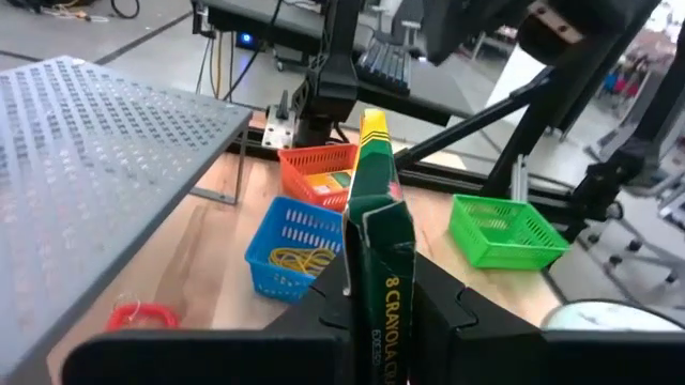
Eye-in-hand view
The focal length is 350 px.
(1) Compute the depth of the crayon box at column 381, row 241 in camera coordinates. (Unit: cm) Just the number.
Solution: 6.3
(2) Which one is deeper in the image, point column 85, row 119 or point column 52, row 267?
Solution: point column 85, row 119
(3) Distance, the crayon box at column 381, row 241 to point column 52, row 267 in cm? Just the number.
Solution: 19.7
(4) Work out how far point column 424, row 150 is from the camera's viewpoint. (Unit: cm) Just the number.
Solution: 59.8
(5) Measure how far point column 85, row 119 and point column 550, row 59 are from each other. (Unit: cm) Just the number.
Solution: 38.1
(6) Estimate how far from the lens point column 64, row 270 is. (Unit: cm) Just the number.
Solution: 17.8
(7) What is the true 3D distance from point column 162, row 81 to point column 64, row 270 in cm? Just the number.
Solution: 295.6
